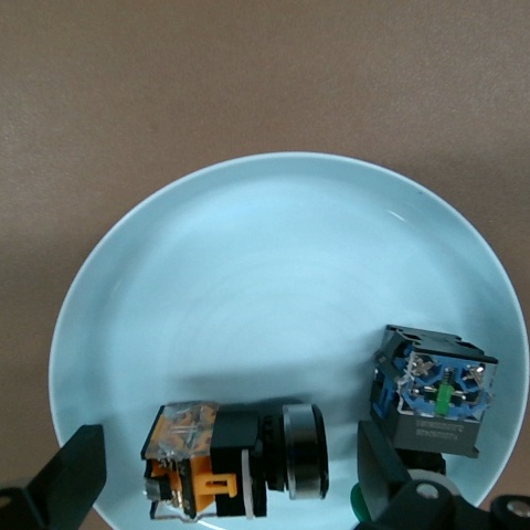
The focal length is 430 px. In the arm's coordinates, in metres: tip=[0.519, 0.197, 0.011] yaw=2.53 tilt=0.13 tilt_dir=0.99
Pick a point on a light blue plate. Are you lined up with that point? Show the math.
Light blue plate: pixel (251, 284)
Going straight down, the gripper lands at: (234, 431)
Offset right in the picture ≈ 0.008 m
Offset up in the picture ≈ 0.053 m
Picture right, in the arm's axes = (cos(yaw), sin(yaw)) = (cos(2.53), sin(2.53)) = (-0.819, 0.574)
Picture up, in the arm's axes = (-sin(yaw), cos(yaw)) = (-0.574, -0.819)
Move = offset right × picture right + offset up × picture up = 0.008 × (-0.819, 0.574) + 0.053 × (-0.574, -0.819) = (-0.037, -0.039) m
New position = tip + move = (0.519, 0.197) + (-0.037, -0.039) = (0.482, 0.158) m
Length of the move = √((-0.037)² + (-0.039)²) = 0.054 m
Lined up (within 0.02 m)? 0.054 ≥ 0.02, so no
